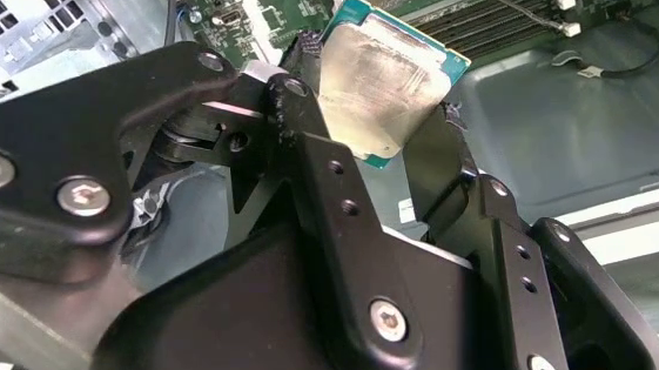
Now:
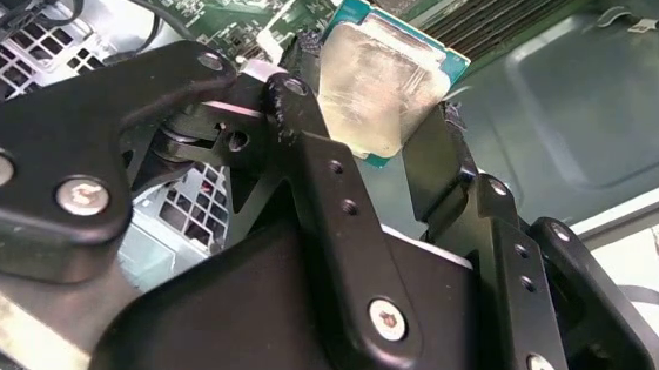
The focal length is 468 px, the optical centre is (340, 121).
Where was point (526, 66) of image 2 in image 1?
[483, 87]
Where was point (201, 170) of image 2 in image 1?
hidden
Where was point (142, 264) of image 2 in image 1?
hidden
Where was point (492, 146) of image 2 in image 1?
hidden
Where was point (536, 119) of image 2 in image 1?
[484, 135]
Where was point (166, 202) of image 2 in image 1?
hidden
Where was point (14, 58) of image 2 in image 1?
out of view
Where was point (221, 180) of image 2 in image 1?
hidden
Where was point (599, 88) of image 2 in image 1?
[544, 118]
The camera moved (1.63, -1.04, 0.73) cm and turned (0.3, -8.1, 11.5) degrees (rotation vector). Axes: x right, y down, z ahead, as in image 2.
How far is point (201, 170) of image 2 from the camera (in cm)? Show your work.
Match in image 1: hidden, so can't triangulate
Estimated depth ~ 34.8 cm
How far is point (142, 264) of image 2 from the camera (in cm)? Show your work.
Match in image 1: hidden, so can't triangulate
Estimated depth ~ 31.0 cm
